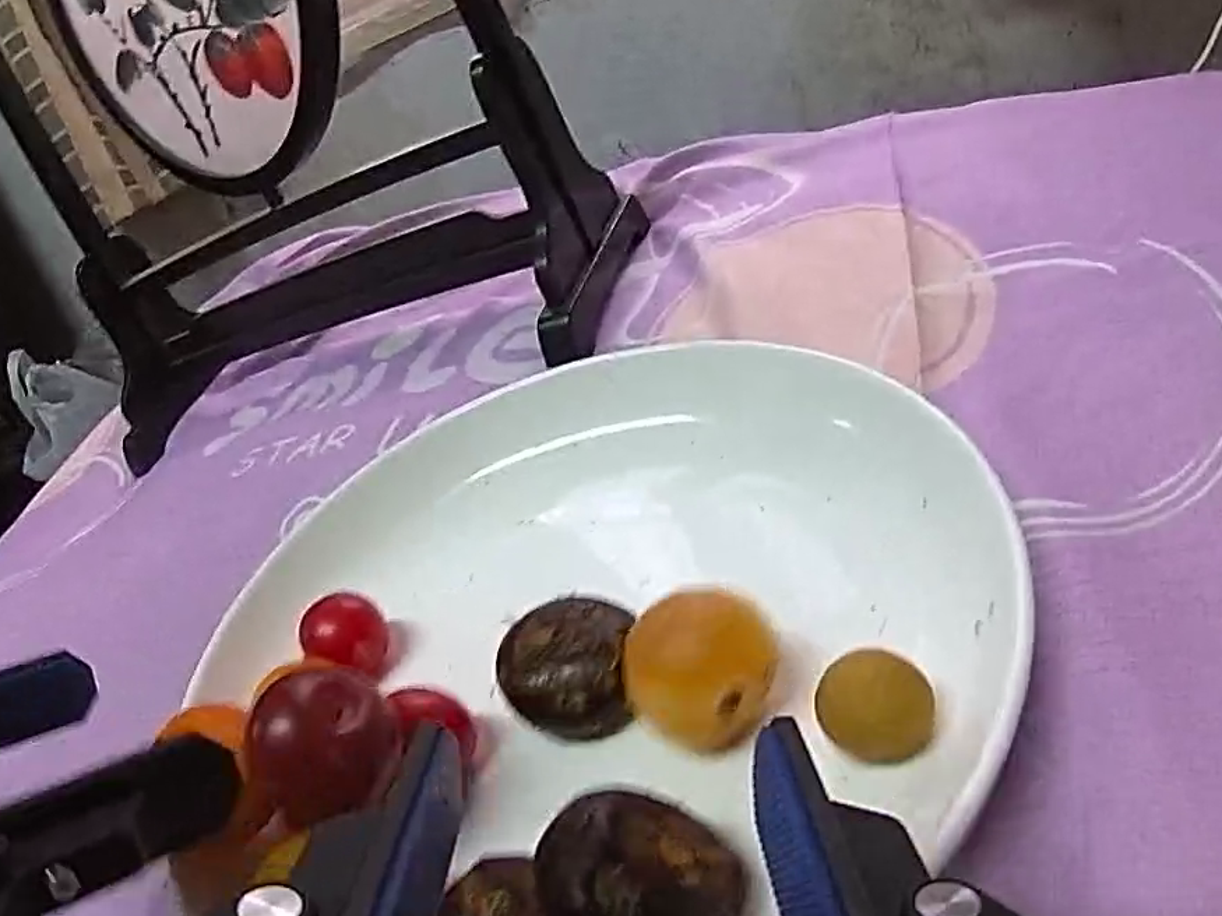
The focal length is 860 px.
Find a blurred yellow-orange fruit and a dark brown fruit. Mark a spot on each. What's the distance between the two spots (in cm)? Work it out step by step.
Blurred yellow-orange fruit: at (703, 666), depth: about 20.1 cm
Dark brown fruit: at (570, 666), depth: about 22.2 cm
Difference across the image: about 3.3 cm
Depth difference = 22.2 - 20.1 = 2.1 cm
Straight-line distance = sqrt(difference across the image^2 + depth difference^2) = sqrt(3.3^2 + 2.1^2) = 3.9 cm
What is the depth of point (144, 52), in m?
0.410
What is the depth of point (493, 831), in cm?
21.8
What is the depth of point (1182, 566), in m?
0.188
